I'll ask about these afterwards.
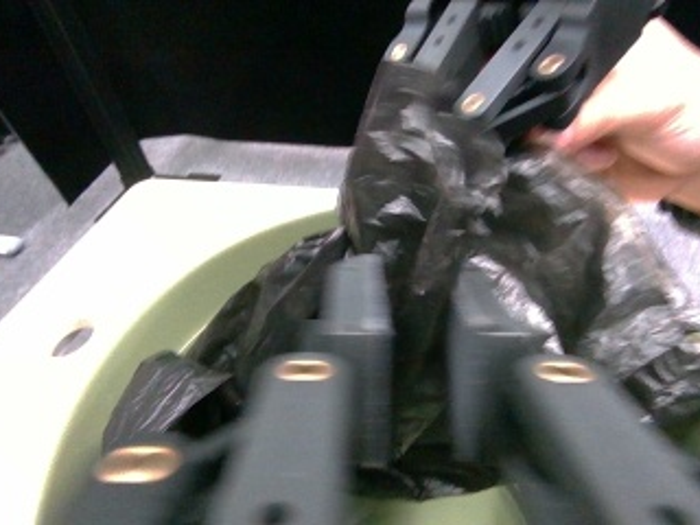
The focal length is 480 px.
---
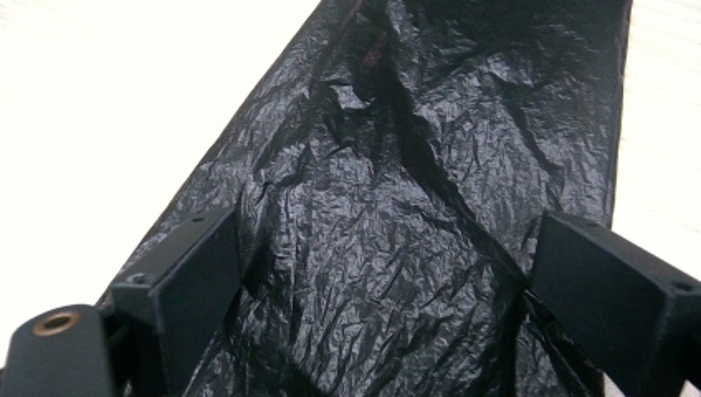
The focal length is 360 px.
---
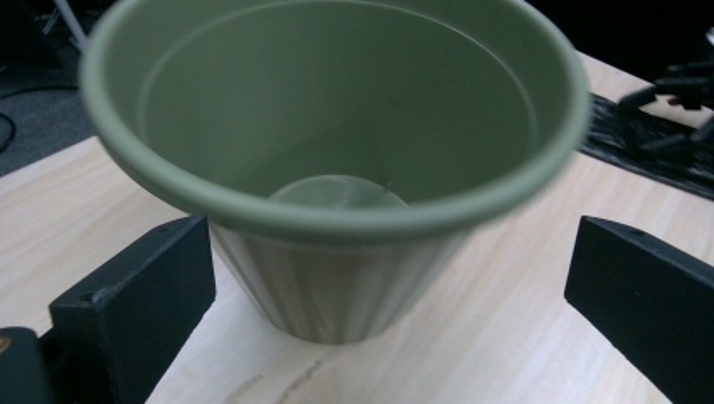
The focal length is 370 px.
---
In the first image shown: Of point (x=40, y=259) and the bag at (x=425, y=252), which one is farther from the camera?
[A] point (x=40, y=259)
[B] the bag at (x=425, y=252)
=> [A]
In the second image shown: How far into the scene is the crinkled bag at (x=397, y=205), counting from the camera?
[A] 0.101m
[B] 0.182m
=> [A]
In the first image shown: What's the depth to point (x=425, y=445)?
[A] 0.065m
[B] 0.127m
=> [B]
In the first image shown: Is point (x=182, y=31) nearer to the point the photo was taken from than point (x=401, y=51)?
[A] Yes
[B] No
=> [B]
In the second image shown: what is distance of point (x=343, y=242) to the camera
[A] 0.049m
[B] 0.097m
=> [B]
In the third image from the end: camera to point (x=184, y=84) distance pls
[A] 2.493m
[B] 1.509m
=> [B]
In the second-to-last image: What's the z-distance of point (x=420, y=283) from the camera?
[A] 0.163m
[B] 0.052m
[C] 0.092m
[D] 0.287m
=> [C]
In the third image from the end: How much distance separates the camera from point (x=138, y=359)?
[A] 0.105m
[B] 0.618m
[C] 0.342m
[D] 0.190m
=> [D]
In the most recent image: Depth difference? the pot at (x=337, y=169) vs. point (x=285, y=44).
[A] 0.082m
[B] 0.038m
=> [A]
